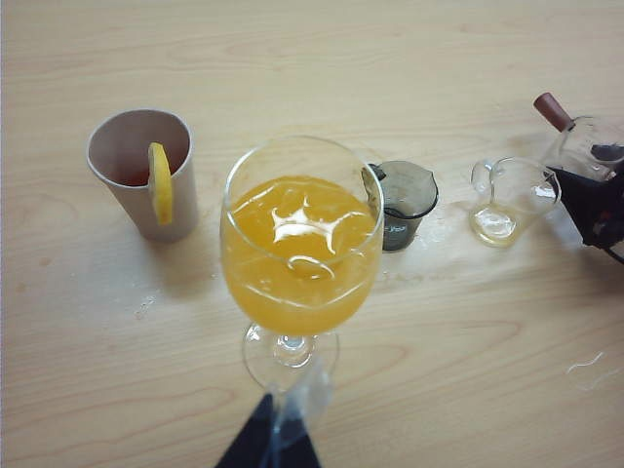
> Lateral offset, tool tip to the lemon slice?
Left 9.1 cm
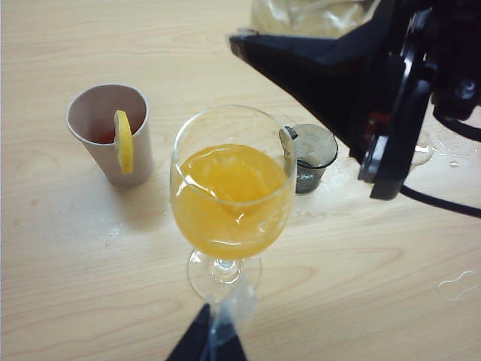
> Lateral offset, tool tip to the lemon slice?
Left 9.1 cm
